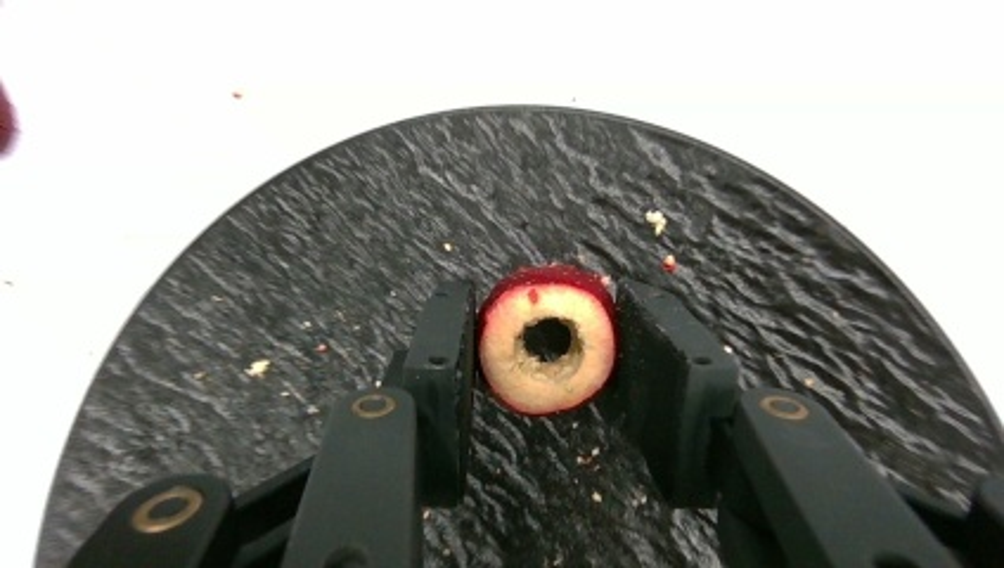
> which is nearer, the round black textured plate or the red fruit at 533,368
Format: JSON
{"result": "red fruit"}
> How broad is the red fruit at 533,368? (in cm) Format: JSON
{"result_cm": 2.2}
